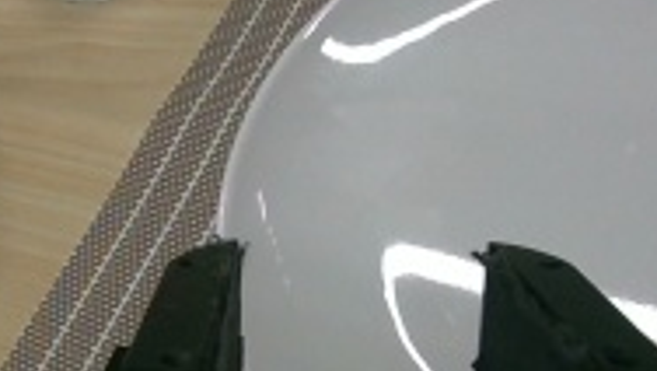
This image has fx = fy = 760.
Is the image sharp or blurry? Blurry
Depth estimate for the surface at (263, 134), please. 196 millimeters
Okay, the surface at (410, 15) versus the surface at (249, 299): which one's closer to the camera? the surface at (249, 299)
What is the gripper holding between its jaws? The gripper isn't visibly holding anything between its jaws.
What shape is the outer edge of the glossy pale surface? Smoothly curved, like part of a circle
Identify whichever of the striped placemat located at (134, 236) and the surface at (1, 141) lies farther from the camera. the surface at (1, 141)
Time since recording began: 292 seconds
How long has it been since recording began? It has been 292 seconds since recording began.
